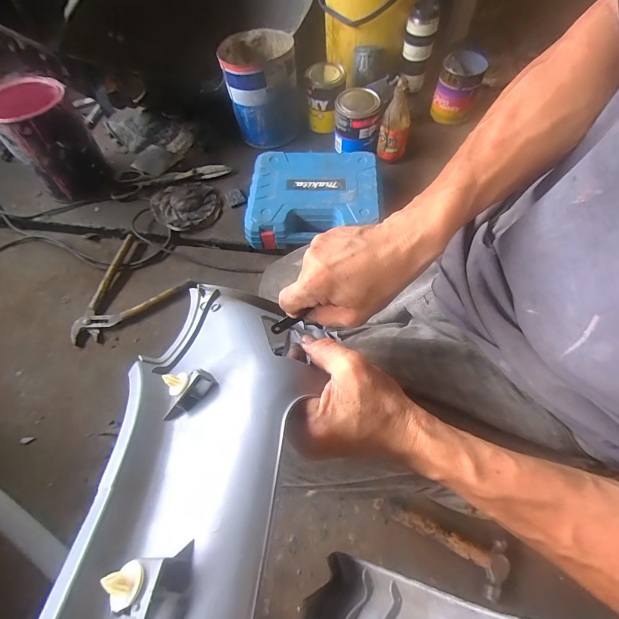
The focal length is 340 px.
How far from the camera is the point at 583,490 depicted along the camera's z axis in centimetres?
22.1

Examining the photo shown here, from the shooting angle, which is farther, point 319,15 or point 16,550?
point 319,15

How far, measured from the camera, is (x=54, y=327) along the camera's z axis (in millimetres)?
678

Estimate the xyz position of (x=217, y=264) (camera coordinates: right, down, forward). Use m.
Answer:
(-0.197, -0.096, 0.732)

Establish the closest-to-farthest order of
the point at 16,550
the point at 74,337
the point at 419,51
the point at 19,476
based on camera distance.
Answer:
the point at 16,550, the point at 19,476, the point at 74,337, the point at 419,51

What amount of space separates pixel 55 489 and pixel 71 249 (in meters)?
0.478

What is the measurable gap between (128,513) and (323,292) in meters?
0.188

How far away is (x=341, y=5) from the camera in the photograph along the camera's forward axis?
803 mm

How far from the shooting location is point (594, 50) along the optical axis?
23.9cm

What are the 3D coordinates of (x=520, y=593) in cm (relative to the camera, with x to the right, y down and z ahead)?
(27.6, 37.1, 44.6)

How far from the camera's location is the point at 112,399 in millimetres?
618

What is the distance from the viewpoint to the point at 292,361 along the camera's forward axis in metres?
0.272

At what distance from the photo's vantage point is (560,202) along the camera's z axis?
0.240m

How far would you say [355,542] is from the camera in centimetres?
50.0

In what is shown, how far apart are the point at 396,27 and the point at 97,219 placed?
2.956 ft

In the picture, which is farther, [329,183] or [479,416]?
[329,183]

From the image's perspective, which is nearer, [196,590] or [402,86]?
[196,590]

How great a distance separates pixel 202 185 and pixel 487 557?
2.914 feet

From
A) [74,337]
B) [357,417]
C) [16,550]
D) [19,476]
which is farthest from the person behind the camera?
[74,337]

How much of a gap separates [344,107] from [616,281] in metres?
0.700

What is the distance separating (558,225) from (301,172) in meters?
0.582

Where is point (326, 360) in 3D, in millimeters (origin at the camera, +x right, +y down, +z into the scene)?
(14, 40, 269)

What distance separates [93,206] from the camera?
805 millimetres
